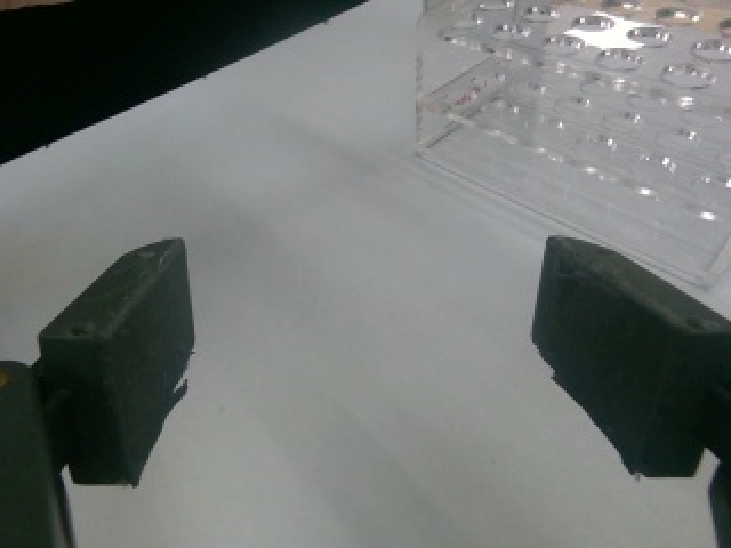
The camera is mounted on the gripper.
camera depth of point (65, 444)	67mm
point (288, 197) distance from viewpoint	263mm
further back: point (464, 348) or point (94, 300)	point (464, 348)
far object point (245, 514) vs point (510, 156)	point (510, 156)
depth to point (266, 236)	244mm
